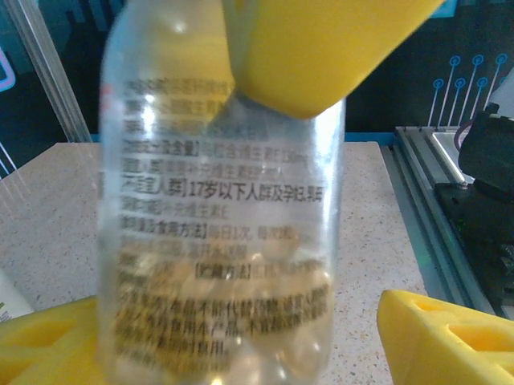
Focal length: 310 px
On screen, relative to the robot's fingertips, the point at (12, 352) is lower.
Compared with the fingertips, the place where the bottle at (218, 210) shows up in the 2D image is higher.
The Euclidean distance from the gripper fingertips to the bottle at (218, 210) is 5 centimeters.
